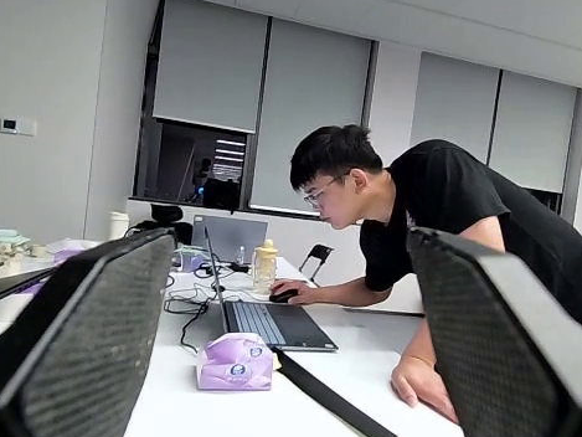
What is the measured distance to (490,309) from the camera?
66 millimetres

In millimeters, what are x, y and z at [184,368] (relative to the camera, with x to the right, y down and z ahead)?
(-189, 266, 679)

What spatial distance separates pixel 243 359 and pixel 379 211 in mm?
486

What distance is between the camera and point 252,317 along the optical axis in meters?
0.967

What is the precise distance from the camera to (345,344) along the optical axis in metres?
0.882

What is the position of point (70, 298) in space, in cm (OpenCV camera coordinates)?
(-3.7, 1.4, 6.5)

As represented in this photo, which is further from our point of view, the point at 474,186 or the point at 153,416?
the point at 474,186

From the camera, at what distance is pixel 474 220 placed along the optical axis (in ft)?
2.458

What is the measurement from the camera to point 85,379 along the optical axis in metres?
0.066

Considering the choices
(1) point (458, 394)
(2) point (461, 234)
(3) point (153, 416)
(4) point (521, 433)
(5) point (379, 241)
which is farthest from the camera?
(5) point (379, 241)

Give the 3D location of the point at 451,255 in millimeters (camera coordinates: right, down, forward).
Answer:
(34, 8, 79)

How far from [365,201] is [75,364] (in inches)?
33.82

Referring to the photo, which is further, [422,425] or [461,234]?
[461,234]

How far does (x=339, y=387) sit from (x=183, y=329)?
0.389 metres

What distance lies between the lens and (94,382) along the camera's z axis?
6.9 centimetres

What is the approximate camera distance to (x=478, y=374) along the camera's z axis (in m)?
0.070

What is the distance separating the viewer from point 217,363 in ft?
2.005

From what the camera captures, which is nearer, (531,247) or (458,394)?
(458,394)

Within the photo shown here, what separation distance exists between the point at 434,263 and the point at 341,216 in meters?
0.827

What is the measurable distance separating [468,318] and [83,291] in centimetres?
7.2

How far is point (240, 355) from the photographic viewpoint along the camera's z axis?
61.5 centimetres

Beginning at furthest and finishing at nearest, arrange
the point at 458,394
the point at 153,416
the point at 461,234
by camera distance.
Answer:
1. the point at 461,234
2. the point at 153,416
3. the point at 458,394

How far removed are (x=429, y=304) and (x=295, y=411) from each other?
1.811ft
